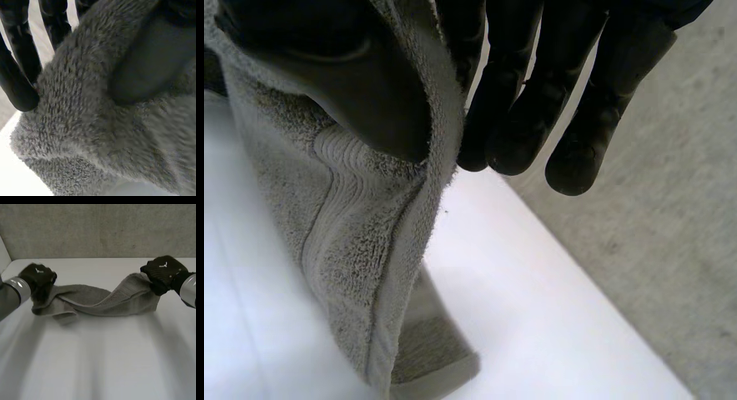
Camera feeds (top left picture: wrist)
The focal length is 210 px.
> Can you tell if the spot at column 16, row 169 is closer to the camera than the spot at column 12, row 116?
Yes
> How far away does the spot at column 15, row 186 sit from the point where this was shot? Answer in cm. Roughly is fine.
38
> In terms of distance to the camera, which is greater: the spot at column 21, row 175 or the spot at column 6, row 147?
spot at column 6, row 147
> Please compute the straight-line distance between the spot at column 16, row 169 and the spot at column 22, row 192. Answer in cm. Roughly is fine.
7
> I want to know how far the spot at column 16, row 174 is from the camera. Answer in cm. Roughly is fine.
40
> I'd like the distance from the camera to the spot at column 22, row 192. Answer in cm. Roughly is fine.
35
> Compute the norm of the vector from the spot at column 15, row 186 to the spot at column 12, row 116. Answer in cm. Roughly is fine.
27
